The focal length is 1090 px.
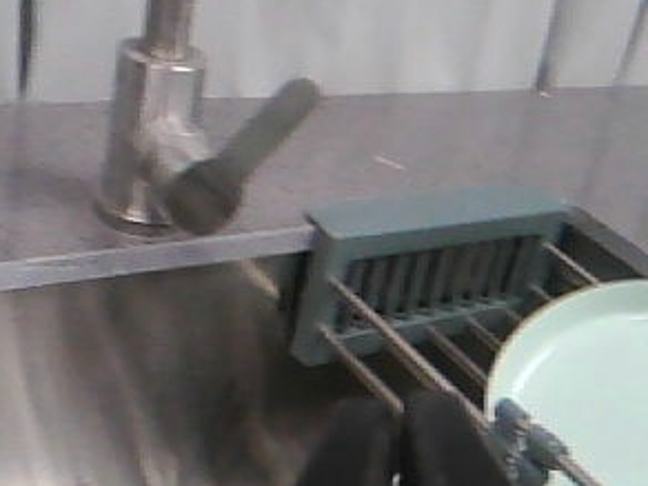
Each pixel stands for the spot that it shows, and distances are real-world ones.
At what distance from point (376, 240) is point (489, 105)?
0.277m

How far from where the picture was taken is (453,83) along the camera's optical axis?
865 mm

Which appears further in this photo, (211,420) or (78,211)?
(211,420)

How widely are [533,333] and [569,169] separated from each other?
7.50 inches

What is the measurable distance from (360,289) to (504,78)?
33.1 cm

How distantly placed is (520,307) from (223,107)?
0.780 feet

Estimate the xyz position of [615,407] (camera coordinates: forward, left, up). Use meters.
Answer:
(0.596, -0.159, -0.090)

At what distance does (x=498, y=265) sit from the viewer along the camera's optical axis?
2.282 feet

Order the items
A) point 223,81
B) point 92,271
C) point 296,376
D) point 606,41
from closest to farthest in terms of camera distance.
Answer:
point 92,271 < point 296,376 < point 223,81 < point 606,41

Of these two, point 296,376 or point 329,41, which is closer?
point 296,376

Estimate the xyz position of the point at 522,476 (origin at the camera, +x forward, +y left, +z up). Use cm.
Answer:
(51.4, -9.3, -10.9)

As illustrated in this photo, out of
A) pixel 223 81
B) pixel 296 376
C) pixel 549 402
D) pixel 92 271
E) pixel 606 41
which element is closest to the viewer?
pixel 92 271

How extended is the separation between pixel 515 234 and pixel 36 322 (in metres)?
0.300

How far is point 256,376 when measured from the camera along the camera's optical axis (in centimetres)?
63.4

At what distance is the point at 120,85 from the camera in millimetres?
540

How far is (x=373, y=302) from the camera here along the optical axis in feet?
2.123

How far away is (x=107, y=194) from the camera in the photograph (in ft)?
1.846

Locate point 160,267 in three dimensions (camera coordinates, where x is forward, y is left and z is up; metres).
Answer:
(0.563, 0.083, -0.013)

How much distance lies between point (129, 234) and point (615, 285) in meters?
0.276

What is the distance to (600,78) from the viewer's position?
957 millimetres

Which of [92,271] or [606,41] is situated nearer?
[92,271]

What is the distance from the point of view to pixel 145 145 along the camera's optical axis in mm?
534

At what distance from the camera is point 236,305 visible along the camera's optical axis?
1.975 feet
